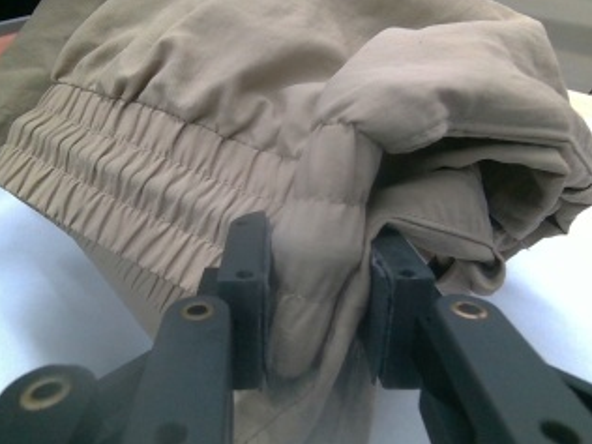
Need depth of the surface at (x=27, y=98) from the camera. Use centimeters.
Its depth is about 21.0cm.
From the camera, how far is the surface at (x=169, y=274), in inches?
4.9in from the camera.
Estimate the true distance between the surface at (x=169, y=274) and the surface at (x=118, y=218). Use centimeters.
Somewhere around 3.8cm.
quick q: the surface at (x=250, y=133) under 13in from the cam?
Yep
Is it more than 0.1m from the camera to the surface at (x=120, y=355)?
Yep
